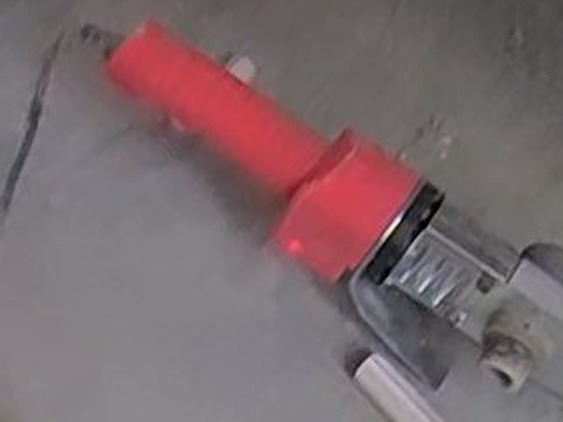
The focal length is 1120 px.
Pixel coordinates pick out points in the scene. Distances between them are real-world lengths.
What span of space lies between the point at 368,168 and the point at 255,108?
64 mm

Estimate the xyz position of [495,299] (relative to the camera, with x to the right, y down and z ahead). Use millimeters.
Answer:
(106, 43, 548)

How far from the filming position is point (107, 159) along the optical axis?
711 millimetres

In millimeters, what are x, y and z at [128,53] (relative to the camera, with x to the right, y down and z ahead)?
(-79, -82, 590)

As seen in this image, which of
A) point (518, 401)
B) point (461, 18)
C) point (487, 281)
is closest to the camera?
point (487, 281)

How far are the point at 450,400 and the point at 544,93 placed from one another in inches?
7.68

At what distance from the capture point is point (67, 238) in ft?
2.244

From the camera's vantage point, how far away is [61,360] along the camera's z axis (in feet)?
2.076

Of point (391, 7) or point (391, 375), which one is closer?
point (391, 375)

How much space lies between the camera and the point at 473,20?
26.70 inches

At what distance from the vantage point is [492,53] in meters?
0.680

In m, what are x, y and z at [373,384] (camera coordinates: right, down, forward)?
(0.049, 0.092, 0.592)

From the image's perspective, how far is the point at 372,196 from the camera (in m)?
0.540

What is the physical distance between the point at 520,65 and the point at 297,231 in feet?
0.640

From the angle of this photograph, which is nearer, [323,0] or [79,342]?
[79,342]

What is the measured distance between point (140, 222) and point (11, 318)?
0.094m

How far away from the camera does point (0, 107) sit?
0.776 metres

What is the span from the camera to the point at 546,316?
0.536 metres

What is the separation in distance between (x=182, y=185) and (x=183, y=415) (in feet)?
0.507

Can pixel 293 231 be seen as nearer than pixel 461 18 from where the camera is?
Yes

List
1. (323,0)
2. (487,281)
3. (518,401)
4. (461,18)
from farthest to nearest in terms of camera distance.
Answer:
1. (323,0)
2. (461,18)
3. (518,401)
4. (487,281)

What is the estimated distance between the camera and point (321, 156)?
1.793ft

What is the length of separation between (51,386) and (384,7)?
0.328 meters
